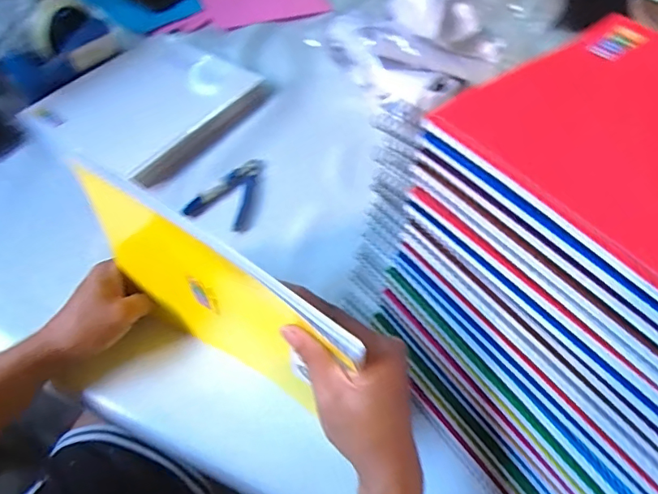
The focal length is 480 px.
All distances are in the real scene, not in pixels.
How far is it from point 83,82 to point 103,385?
429 mm

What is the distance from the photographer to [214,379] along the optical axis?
1.479ft

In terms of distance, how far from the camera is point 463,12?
2.202 feet

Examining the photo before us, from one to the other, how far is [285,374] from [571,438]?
25.5cm

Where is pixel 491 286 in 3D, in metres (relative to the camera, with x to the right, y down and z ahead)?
(0.108, 0.026, 0.322)

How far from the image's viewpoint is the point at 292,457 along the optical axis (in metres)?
0.42

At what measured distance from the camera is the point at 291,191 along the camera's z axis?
614mm

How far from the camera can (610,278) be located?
24.1cm

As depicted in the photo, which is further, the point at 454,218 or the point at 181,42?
the point at 181,42

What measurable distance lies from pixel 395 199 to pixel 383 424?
157mm

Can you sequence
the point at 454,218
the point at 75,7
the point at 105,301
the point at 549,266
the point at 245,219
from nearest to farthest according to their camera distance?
the point at 549,266, the point at 454,218, the point at 105,301, the point at 245,219, the point at 75,7

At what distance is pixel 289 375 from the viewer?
47.5cm

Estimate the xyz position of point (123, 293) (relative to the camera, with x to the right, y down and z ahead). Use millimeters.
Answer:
(-186, 42, 439)

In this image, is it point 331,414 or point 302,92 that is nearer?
point 331,414

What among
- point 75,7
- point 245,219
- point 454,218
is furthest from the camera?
point 75,7

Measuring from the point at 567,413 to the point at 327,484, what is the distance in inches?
7.86

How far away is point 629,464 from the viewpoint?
0.29m

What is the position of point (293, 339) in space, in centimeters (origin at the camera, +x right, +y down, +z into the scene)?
(-2.3, 6.0, 31.3)

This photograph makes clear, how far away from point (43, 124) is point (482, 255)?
0.58 m

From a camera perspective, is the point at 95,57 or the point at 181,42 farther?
the point at 181,42

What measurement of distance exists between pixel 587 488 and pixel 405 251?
200 mm

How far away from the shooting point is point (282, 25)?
812 millimetres

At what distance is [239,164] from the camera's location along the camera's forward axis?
24.44 inches
